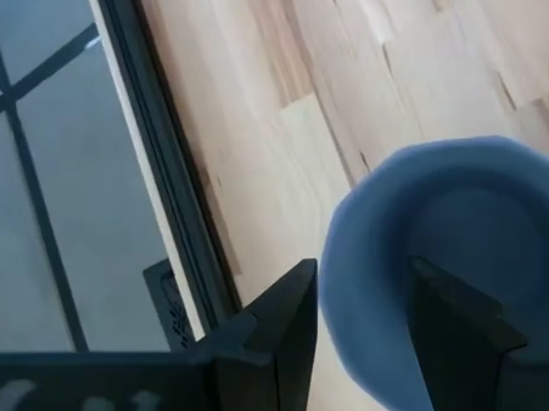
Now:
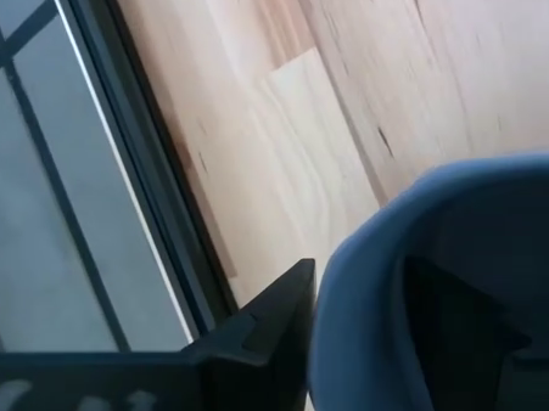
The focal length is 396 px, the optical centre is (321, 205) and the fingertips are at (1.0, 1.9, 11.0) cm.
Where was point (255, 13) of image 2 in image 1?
[268, 68]
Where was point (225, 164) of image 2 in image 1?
[238, 182]
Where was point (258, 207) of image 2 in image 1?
[264, 216]
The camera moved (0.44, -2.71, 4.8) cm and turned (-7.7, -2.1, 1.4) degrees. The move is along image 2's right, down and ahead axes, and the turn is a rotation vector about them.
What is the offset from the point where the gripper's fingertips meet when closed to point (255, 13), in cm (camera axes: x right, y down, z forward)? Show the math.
In image 1: (268, 68)
Lens distortion: small
Corrected for the turn = (268, 68) rotated by (7.7, 2.1, -1.4) degrees = (276, 7)
Shift in x = 276 - 255 = 21 px
Pixels from centre = 276 - 321 = -45 px
Depth = (focal length · move right - pixels from centre · move ahead) / shift = (396 · 0.44 - (-45) · 4.8) / 21 = (174.24 - (-216)) / 21 = 390.24 / 21 = 18.6 cm
Right of the camera = (x - centre x) · depth / focal length = (255 - 321) · 18.6 / 396 = -3.1 cm
Down from the camera = (y - centre y) · depth / focal length = (13 - 205) · 18.6 / 396 = -9.0 cm
Offset = (right, down, depth) - fingertips = (-3.1, -9.0, 18.6) - (1.0, 1.9, 11.0) = (-4.1, -10.9, 7.6) cm
Between the fingers? no
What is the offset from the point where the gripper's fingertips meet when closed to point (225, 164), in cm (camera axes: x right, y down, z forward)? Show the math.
In image 1: (238, 182)
Lens distortion: small
Corrected for the turn = (238, 182) rotated by (7.7, 2.1, -1.4) degrees = (251, 130)
Shift in y = 130 - 164 = -34 px
Pixels from centre = 130 - 205 = -75 px
Depth = (focal length · move down - pixels from centre · move ahead) / shift = (396 · (-2.71) - (-75) · 4.8) / (-34) = (-1073.16 - (-360)) / (-34) = -713.16 / (-34) = 21.0 cm
Right of the camera = (x - centre x) · depth / focal length = (225 - 321) · 21.0 / 396 = -5.1 cm
Down from the camera = (y - centre y) · depth / focal length = (164 - 205) · 21.0 / 396 = -2.2 cm
Offset = (right, down, depth) - fingertips = (-5.1, -2.2, 21.0) - (1.0, 1.9, 11.0) = (-6.1, -4.1, 10.0) cm
Between the fingers? no
